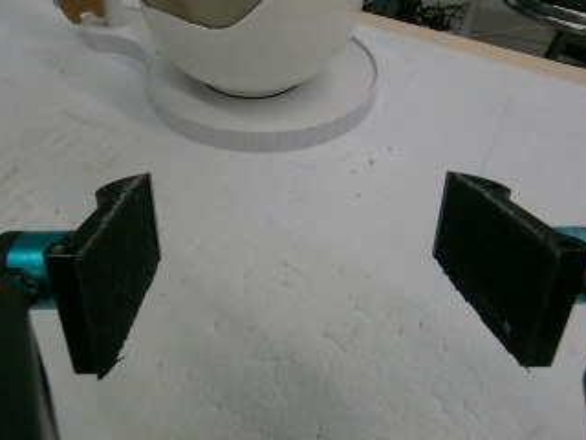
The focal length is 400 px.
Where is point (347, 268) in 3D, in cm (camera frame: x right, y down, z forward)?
(2.5, 2.3, 19.1)

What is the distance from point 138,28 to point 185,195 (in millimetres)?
190

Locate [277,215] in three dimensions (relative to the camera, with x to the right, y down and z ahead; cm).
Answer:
(-0.9, -0.2, 21.0)

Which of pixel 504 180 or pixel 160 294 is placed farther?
pixel 504 180

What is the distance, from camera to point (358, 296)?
0.596 feet

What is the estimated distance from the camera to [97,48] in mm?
317

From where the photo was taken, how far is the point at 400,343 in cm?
16.8

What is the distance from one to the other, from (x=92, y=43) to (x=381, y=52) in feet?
0.789

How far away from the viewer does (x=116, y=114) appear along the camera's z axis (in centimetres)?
26.1

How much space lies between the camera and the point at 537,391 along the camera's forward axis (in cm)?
15.9

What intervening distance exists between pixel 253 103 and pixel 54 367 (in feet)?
0.599

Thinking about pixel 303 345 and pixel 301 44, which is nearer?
pixel 303 345

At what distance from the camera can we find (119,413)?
0.465 ft

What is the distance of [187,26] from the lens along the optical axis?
7.95 inches

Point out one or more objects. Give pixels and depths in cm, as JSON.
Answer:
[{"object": "bowl", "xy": [253, 46], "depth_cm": 20.7}]

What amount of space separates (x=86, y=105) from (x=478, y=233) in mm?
266

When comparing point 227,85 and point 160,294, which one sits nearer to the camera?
point 160,294

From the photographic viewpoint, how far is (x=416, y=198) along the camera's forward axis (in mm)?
224
